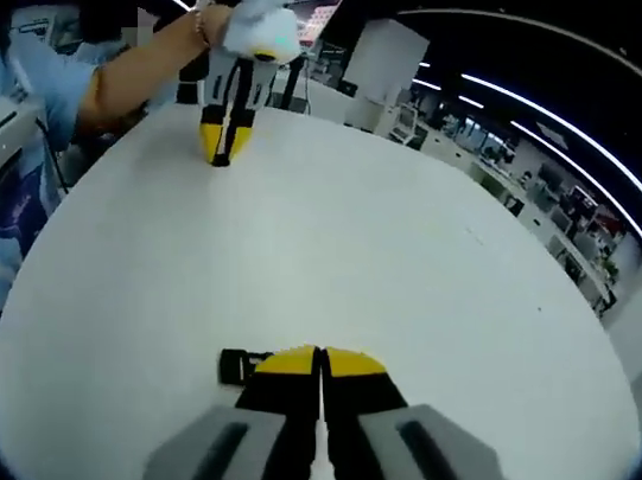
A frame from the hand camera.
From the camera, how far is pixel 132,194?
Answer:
7.3 inches
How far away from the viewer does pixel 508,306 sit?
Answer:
10.0 inches
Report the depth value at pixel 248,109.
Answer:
10.0 inches
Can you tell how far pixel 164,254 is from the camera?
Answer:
6.1 inches
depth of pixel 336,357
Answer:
4.0 inches
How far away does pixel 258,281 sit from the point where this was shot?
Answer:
6.6 inches
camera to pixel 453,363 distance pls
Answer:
6.4 inches
